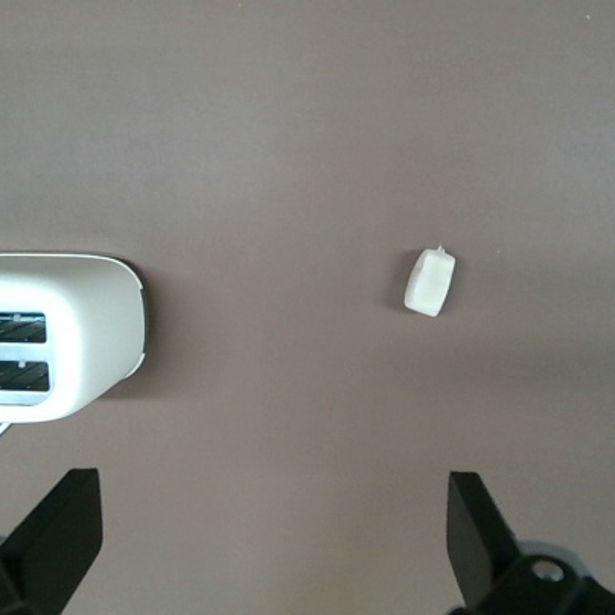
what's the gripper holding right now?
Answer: it isn't holding anything, the jaws are open and empty.
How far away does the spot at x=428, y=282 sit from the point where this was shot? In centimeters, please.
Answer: 58.6cm
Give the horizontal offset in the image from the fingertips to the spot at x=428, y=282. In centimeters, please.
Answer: right 12.6cm
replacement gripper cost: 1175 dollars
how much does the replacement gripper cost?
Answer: it costs 1175 dollars.
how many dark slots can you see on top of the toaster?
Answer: there are two dark slots in view.
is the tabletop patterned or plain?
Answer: it's a plain greyish brown with no real pattern.
